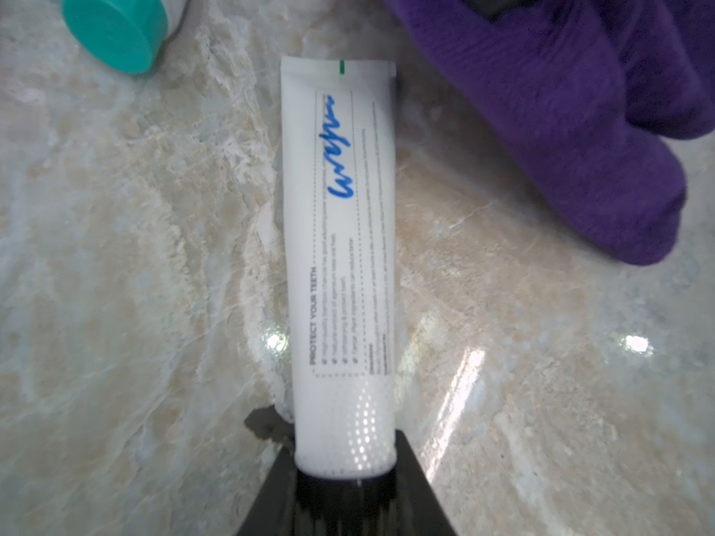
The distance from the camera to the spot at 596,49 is 72 millimeters.
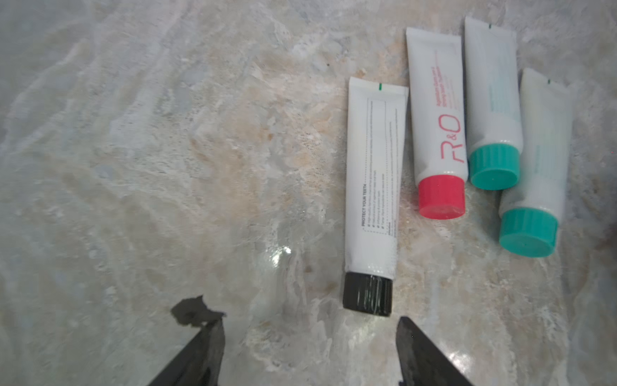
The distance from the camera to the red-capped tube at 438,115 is 165 millimeters.
